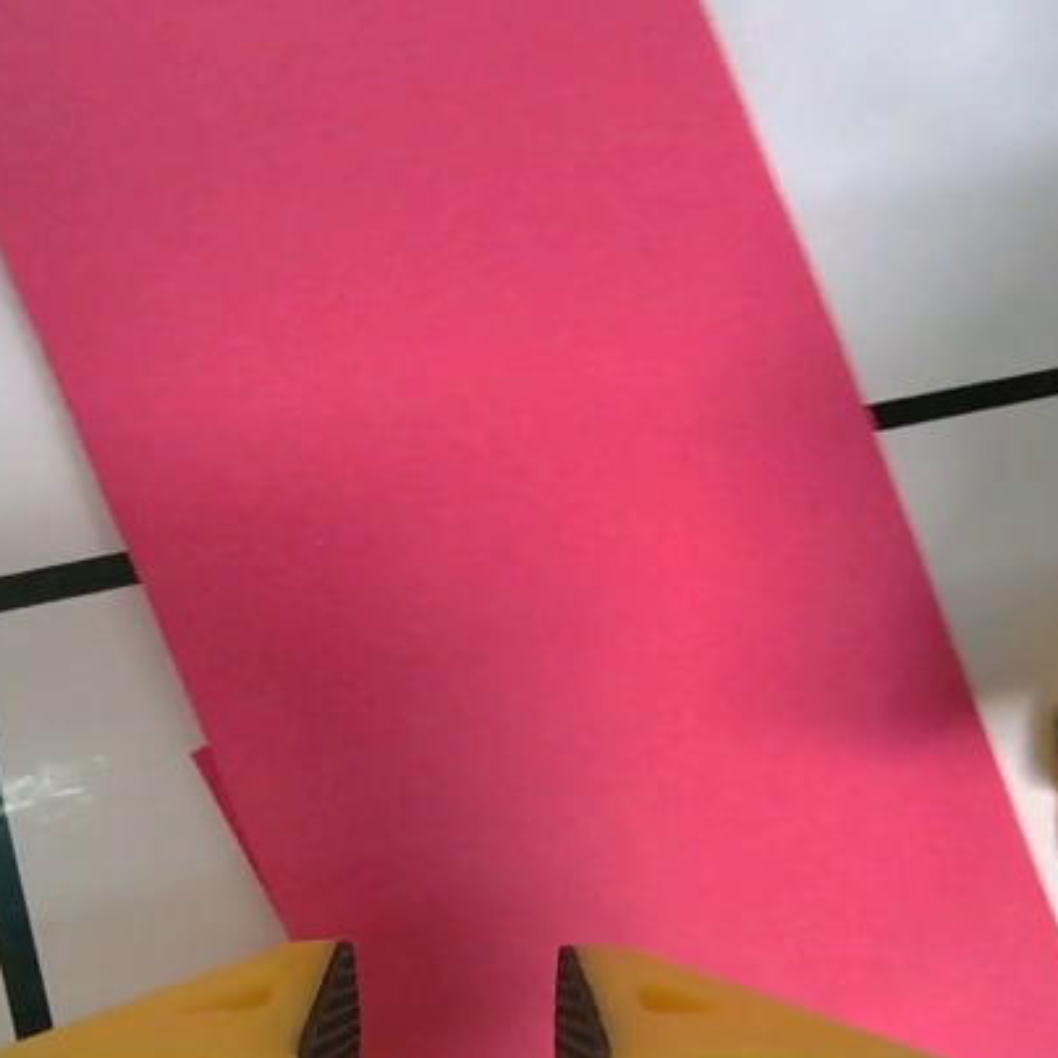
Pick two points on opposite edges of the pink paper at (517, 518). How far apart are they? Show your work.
Physical size ≈ 9.6 cm
Edge pixels: (177, 659), (849, 381)
Apparent size = sqrt((849 - 177)^2 + (659 - 381)^2) = 727 px
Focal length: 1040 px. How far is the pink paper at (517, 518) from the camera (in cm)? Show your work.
Distance from the camera = focal length * physical size / apparent size = 1040 * 9.6 / 727 = 13.7 cm
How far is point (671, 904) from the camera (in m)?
0.129
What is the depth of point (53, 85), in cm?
12.1
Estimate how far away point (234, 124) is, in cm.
12.6
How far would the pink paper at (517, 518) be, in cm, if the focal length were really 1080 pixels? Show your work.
Distance from the camera = focal length * physical size / apparent size = 1080 * 9.6 / 727 = 14.3 cm
